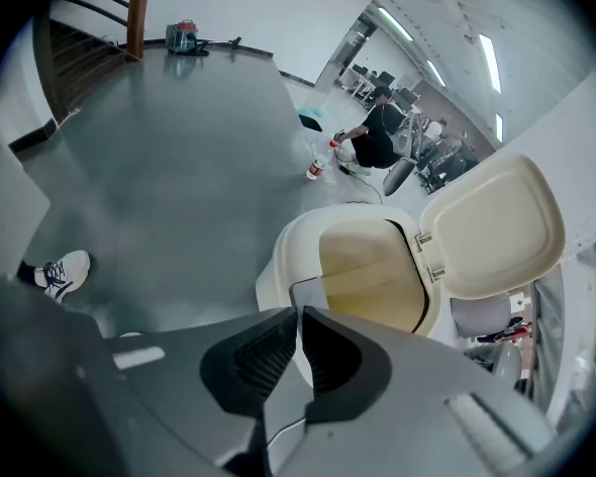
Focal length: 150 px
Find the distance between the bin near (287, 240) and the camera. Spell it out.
one hundred forty-two millimetres
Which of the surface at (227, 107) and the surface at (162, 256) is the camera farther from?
the surface at (227, 107)
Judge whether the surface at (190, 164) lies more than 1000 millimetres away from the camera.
no
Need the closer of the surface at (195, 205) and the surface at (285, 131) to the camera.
the surface at (195, 205)
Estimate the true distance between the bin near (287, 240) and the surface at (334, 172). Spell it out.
one thousand five hundred seventy-eight millimetres
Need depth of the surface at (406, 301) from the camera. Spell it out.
two hundred fifty-five millimetres
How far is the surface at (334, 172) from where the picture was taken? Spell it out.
one thousand five hundred millimetres
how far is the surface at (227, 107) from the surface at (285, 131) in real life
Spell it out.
four hundred six millimetres
